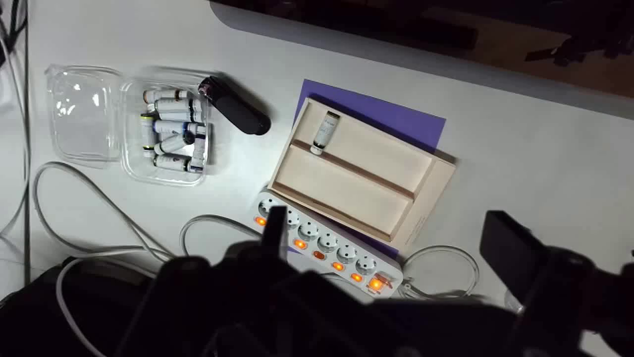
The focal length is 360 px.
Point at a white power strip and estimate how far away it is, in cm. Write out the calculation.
Position in the image: (344, 257)
Edges: (251, 209), (395, 291)
Size in pixels = sqrt((395 - 251)**2 + (291 - 209)**2) = 166 px
Actual size ~ 31.0 cm
Distance = focal length * actual size / size in pixels = 360 * 31.0 / 166 = 67.2 cm
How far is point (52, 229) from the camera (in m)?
0.744
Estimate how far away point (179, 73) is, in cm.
63.7
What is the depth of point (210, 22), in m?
0.613
